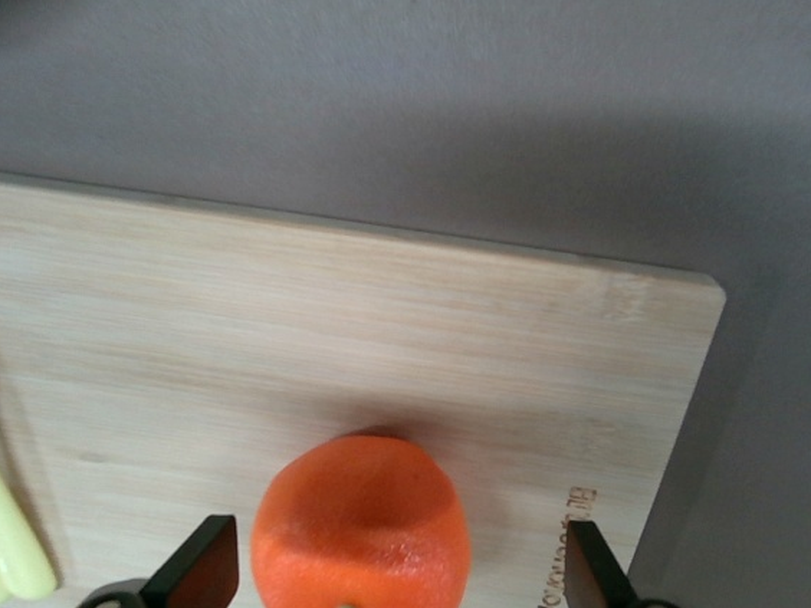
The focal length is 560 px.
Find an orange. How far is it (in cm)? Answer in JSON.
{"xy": [361, 549], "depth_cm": 16.5}
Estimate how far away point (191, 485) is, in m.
0.227
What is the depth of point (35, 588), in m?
0.252
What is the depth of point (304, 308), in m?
0.191
